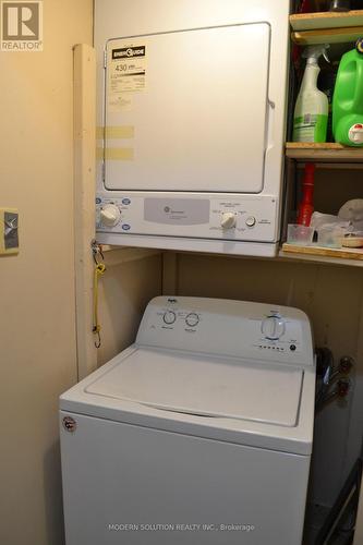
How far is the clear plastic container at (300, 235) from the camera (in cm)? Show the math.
Edge pixels: (286, 234), (313, 234)
Physical size ~ 9.0 cm
Size in pixels = 313 - 286 = 27 px
Focal length ~ 400 px
Distance = focal length * physical size / size in pixels = 400 * 9.0 / 27 = 133.3 cm
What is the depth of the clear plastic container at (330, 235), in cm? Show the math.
Edge pixels: (317, 231), (347, 231)
Physical size ~ 9.5 cm
Size in pixels = 347 - 317 = 30 px
Distance = focal length * physical size / size in pixels = 400 * 9.5 / 30 = 126.7 cm
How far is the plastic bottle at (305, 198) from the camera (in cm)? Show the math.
Edge pixels: (312, 163), (303, 225)
Physical size ~ 22.1 cm
Size in pixels = sqrt((312 - 303)**2 + (225 - 163)**2) = 63 px
Distance = focal length * physical size / size in pixels = 400 * 22.1 / 63 = 140.3 cm
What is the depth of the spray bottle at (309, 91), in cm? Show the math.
Edge pixels: (316, 46), (309, 143)
Physical size ~ 29.8 cm
Size in pixels = sqrt((316 - 309)**2 + (143 - 46)**2) = 97 px
Distance = focal length * physical size / size in pixels = 400 * 29.8 / 97 = 122.9 cm
